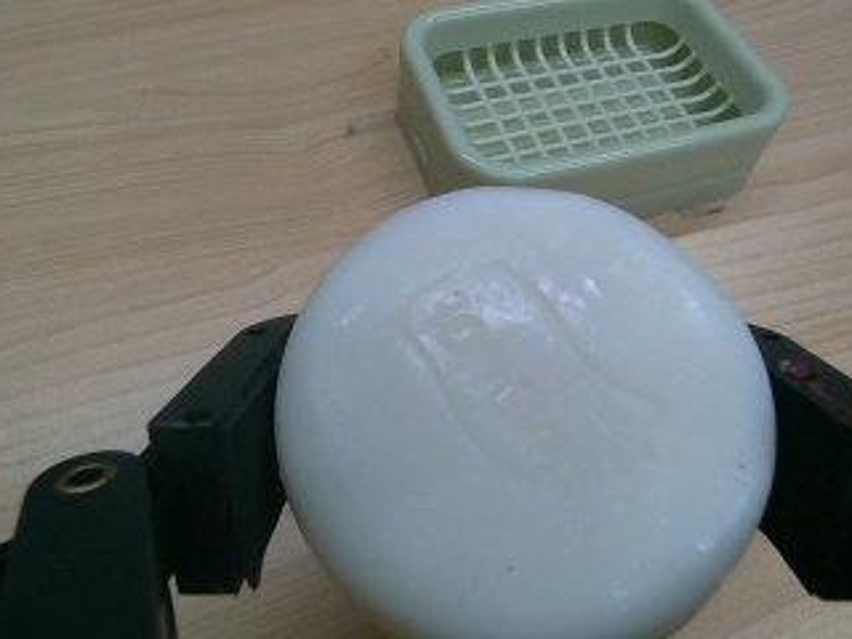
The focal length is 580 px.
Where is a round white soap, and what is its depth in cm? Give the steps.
Location: (523, 416)
Opposite edges: (278, 414), (770, 414)
Apparent size = 770 - 278 = 492 px
Actual size ~ 6.1 cm
Depth = focal length * actual size / apparent size = 580 * 6.1 / 492 = 7.2 cm
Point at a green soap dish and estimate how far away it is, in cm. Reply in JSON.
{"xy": [605, 99], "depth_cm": 21.0}
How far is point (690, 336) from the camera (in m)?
0.072
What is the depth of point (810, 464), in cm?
7.2
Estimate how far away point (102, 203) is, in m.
0.193
